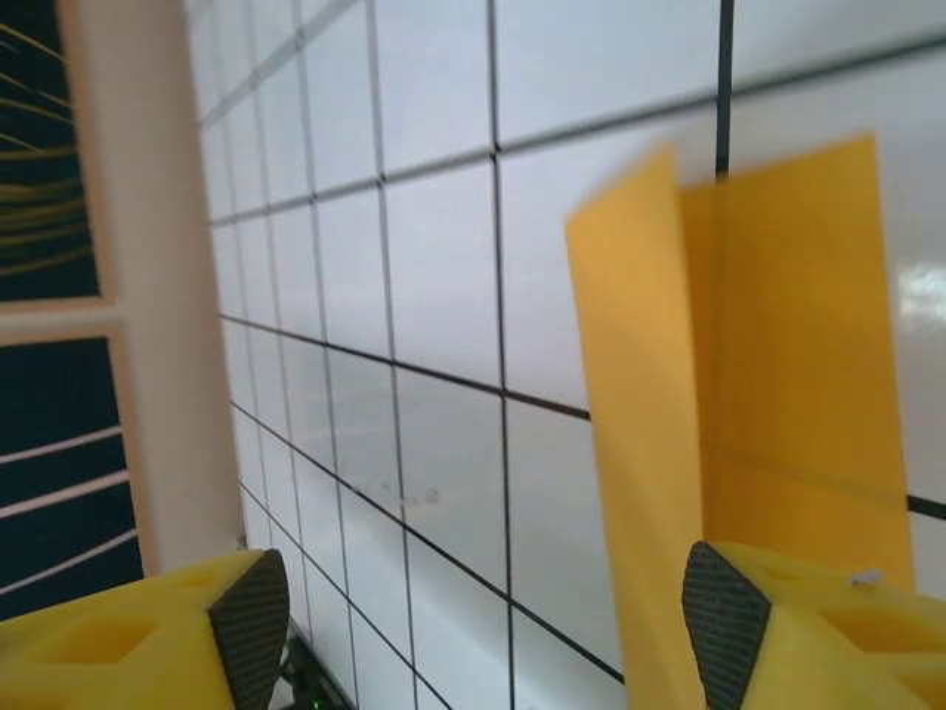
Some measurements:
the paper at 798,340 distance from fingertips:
4.2 in
